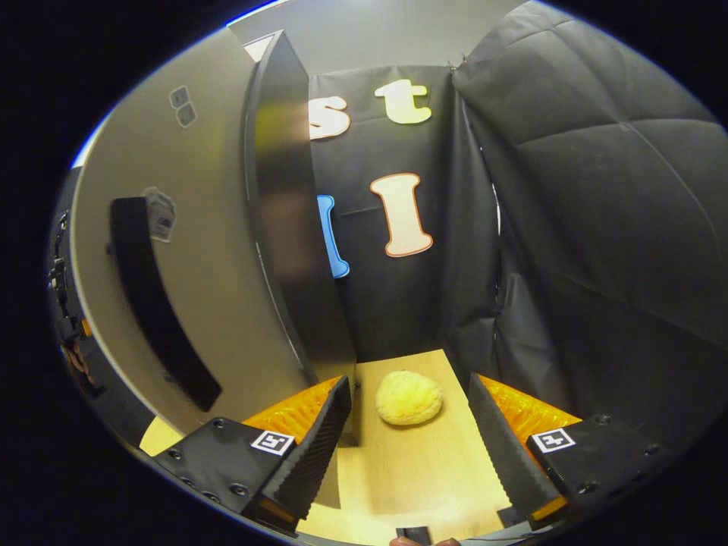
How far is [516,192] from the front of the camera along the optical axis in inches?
20.50

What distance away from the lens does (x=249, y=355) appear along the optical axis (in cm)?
22.7

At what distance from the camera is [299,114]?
41.0 centimetres

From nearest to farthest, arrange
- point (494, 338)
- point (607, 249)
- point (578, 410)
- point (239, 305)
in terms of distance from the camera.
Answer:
1. point (239, 305)
2. point (607, 249)
3. point (578, 410)
4. point (494, 338)

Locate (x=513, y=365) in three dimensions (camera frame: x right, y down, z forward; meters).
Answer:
(0.488, 0.357, 0.649)

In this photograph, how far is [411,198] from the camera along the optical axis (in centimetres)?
72.4

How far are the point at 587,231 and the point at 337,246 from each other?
2.198 feet

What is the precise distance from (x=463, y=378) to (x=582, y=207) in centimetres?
80.5

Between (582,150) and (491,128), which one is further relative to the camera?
(491,128)

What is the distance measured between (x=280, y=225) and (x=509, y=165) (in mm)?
589

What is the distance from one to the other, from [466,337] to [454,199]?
558 millimetres

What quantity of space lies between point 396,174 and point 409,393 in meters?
0.706

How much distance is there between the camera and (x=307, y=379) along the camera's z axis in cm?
33.1

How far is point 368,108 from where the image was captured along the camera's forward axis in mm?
660

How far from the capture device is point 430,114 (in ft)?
2.133

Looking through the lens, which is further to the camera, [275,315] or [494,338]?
[494,338]

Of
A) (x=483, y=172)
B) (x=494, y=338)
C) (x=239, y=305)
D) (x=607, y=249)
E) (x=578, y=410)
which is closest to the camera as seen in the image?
(x=239, y=305)

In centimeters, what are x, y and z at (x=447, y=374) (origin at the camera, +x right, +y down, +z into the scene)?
(23.6, 34.6, 63.3)

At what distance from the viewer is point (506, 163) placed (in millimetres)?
521

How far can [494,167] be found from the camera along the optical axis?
1.918 feet

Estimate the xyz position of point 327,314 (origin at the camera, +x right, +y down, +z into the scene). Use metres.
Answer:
(-0.075, 0.093, 0.478)

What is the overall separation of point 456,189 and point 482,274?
334 millimetres

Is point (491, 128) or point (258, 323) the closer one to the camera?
point (258, 323)
